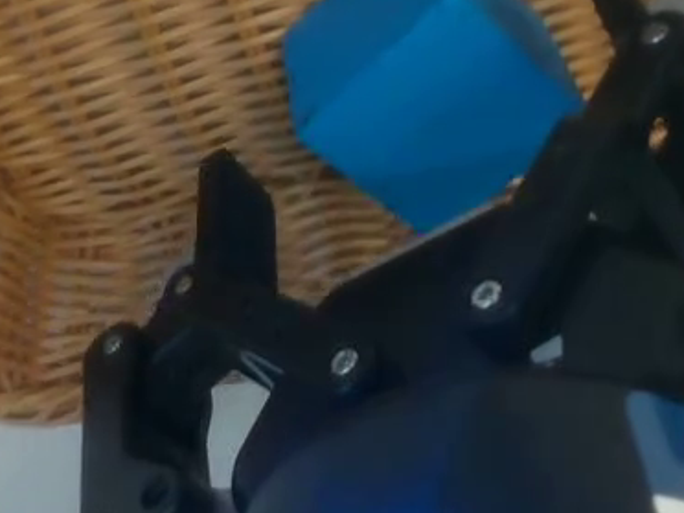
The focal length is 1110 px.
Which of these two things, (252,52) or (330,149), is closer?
(330,149)

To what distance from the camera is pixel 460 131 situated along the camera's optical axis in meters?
0.257

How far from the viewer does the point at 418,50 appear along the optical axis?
24.3 cm

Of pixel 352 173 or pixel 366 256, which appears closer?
pixel 352 173

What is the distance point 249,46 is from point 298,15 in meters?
0.016

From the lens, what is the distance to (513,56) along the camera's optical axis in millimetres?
244

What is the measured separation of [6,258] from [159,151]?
0.180ft

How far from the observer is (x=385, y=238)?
0.319m

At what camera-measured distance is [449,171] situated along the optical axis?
0.266m

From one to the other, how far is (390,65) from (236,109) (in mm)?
74

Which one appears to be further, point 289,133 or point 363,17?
point 289,133

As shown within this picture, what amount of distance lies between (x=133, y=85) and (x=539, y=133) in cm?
11.2

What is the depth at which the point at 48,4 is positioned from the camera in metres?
0.285

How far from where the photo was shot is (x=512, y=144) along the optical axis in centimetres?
26.0

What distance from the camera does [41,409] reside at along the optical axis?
30.9 cm

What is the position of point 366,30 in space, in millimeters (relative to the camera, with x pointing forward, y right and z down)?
(257, 6, -52)

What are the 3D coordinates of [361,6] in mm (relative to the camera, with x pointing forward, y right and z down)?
(266, 5, -60)
